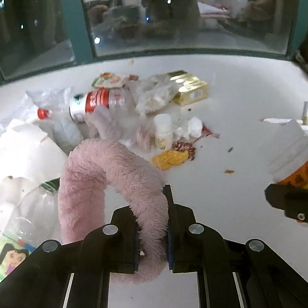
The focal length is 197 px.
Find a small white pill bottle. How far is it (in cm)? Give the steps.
Pixel: (163, 131)
Edges: (162, 113), (164, 150)
Apparent span = sqrt((164 - 162)**2 + (150 - 113)**2) = 37 px
Real span ~ 6.3 cm
Distance from the camera = focal length * real span / apparent span = 197 * 6.3 / 37 = 33.5 cm
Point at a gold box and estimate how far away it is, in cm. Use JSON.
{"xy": [191, 89], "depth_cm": 41.7}
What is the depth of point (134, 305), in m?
0.177
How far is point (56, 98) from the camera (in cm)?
37.7
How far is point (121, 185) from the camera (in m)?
0.093
